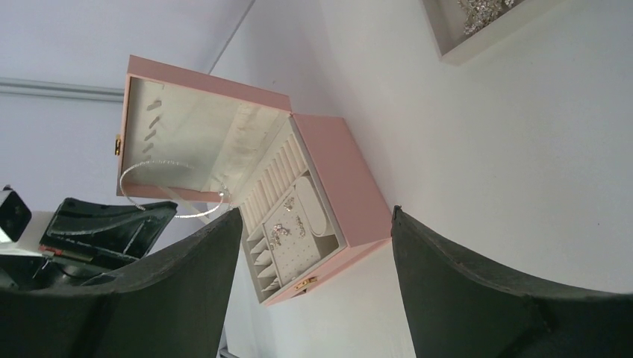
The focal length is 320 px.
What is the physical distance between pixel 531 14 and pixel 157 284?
30.1 centimetres

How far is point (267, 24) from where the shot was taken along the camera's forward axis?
1.860 feet

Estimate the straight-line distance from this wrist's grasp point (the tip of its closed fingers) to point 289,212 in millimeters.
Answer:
261

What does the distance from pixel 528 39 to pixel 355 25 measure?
20.5cm

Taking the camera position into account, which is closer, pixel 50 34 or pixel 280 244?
pixel 280 244

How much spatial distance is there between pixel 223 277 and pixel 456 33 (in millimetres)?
284

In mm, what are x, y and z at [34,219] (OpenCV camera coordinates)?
(-312, 44, 349)

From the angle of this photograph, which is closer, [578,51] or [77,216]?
[578,51]

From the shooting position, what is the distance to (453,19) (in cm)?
28.6

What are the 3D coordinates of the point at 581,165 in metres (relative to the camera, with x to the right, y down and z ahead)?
(0.186, -0.009, 0.226)

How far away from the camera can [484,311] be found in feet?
0.221

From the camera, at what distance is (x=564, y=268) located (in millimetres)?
238

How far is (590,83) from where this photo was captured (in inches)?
8.62

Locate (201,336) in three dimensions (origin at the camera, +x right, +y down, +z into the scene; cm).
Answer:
(-3.6, 4.8, 9.8)

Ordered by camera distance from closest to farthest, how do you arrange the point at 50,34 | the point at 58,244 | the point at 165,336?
the point at 165,336
the point at 58,244
the point at 50,34

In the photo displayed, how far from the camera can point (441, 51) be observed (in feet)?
0.914

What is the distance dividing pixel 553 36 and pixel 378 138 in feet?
0.608

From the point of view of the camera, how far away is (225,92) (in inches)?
13.74

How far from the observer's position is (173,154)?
1.407ft

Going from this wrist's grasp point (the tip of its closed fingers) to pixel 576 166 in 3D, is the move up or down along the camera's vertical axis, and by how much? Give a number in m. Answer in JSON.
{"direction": "up", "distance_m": 0.026}

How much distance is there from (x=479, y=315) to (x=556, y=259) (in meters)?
0.228

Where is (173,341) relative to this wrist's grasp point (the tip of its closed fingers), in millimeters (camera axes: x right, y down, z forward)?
(-35, 24, -70)

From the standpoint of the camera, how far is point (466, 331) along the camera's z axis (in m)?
0.076

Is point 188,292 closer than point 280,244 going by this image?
Yes

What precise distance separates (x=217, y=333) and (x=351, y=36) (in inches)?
14.91

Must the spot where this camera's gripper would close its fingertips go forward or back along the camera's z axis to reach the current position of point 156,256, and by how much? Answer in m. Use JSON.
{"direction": "back", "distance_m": 0.059}

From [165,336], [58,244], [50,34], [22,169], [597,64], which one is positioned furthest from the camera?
[22,169]
